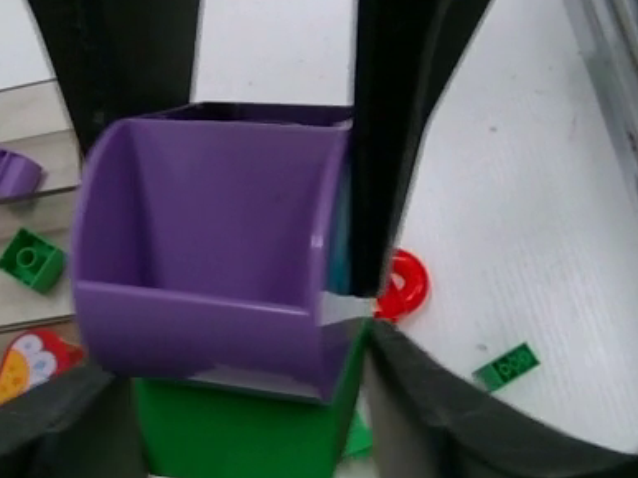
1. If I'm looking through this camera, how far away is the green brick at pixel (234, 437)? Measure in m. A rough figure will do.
I'd say 0.10 m.
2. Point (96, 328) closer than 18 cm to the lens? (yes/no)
yes
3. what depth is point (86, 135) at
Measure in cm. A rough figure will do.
Depth: 9 cm.
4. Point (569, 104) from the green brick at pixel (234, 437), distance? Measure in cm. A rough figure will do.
Roughly 41 cm.
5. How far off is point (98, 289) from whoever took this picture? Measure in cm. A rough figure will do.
I'd say 8 cm.
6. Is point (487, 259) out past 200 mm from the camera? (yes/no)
yes
